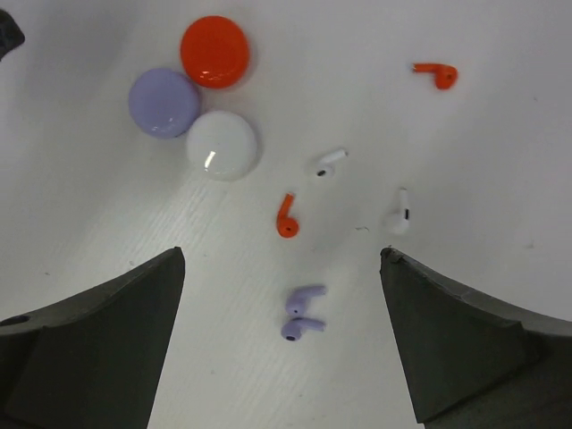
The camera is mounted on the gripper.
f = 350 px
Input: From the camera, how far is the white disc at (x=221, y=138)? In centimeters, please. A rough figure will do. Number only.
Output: 25
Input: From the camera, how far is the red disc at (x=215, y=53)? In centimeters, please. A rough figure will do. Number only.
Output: 24
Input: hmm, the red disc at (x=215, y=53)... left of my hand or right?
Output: left
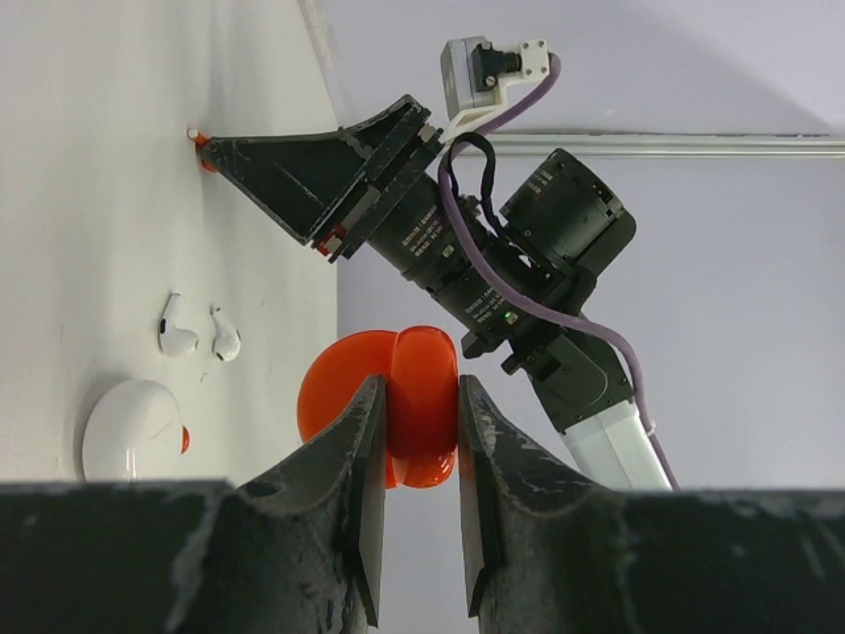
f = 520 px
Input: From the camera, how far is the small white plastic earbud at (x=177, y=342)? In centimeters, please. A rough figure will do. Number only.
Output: 24
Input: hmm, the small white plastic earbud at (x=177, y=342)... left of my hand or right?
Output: left
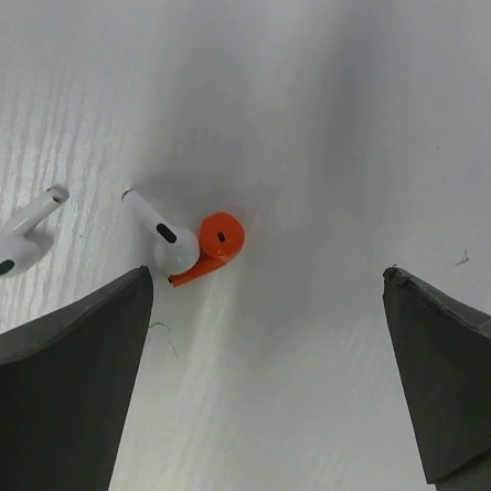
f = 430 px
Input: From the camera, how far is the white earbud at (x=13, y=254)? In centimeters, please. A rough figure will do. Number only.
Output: 13
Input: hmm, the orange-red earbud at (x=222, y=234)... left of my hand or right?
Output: left
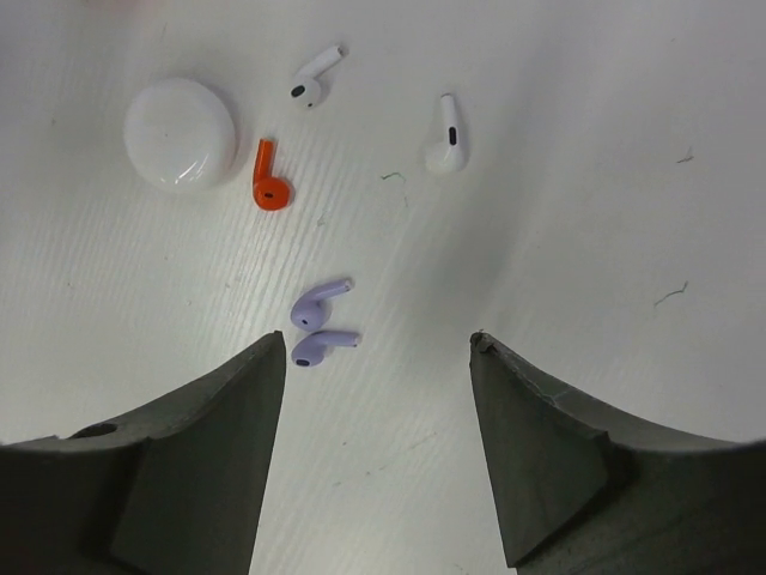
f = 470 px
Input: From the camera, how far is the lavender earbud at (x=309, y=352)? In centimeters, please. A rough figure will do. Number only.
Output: 22
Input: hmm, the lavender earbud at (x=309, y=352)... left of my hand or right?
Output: left
